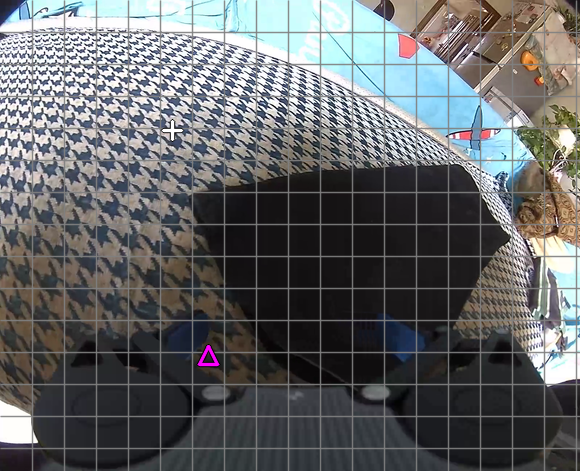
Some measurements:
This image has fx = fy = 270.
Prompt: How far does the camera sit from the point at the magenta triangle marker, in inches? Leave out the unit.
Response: 5.7

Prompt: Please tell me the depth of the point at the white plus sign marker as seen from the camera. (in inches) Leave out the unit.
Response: 8.6

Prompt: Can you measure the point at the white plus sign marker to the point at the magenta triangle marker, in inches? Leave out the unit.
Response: 7.9

